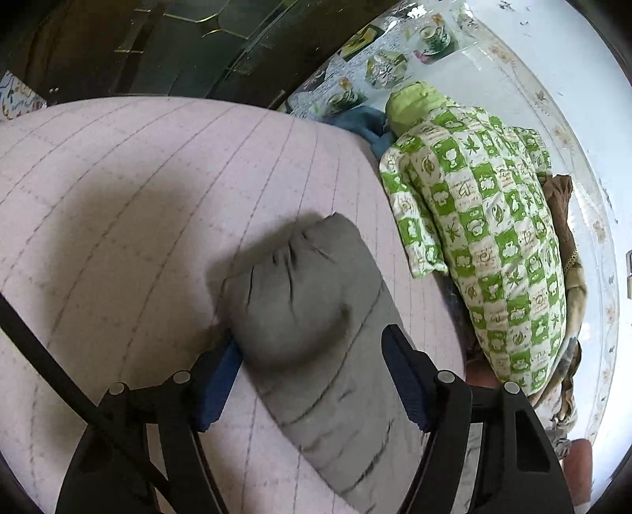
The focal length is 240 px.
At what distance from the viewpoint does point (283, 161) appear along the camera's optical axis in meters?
0.205

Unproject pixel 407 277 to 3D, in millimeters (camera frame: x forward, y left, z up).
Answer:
(286, -115, -17)

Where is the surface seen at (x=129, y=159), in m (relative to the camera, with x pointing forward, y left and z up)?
(0.100, 0.107, 0.060)

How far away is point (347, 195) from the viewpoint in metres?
0.256

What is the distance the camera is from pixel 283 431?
0.339 ft

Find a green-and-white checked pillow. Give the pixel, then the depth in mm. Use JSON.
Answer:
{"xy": [485, 221], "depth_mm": 260}

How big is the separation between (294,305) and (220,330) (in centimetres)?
3.9

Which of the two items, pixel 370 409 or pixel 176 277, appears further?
pixel 370 409

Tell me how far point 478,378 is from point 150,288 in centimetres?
56.6

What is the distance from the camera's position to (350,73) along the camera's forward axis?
42.0 cm

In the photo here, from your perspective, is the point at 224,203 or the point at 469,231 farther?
the point at 469,231

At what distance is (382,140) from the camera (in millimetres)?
342

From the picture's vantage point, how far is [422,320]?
0.278m

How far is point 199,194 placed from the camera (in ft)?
0.428

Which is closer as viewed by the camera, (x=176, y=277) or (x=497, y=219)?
(x=176, y=277)

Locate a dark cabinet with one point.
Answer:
(158, 43)

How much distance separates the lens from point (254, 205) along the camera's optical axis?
0.160m

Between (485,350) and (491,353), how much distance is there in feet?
0.057

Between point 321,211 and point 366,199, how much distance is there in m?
0.097
